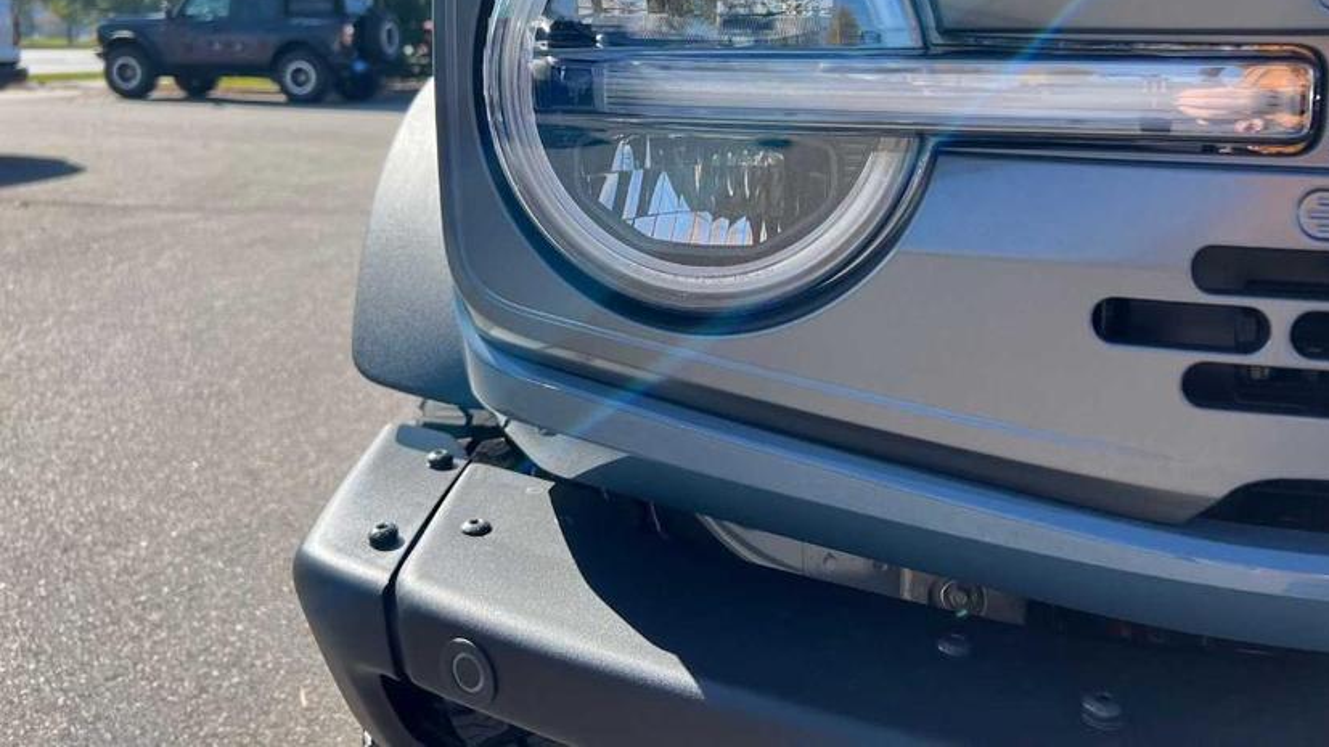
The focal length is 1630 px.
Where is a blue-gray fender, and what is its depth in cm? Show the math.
Pixel: (410, 275)
Endpoints: (413, 394), (420, 92)
Apparent size = sqrt((420 - 413)^2 + (394 - 92)^2) = 302 px
Physical size: about 20.4 cm
Depth = focal length * physical size / apparent size = 1630 * 20.4 / 302 = 110.1 cm
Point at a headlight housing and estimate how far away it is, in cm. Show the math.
Pixel: (780, 79)
Endpoints: (484, 66), (1313, 105)
Apparent size = sqrt((1313 - 484)^2 + (105 - 66)^2) = 830 px
Physical size: about 42.8 cm
Depth = focal length * physical size / apparent size = 1630 * 42.8 / 830 = 84.1 cm
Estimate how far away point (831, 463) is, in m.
0.831
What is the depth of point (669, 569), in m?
0.914
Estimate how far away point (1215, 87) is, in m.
0.767
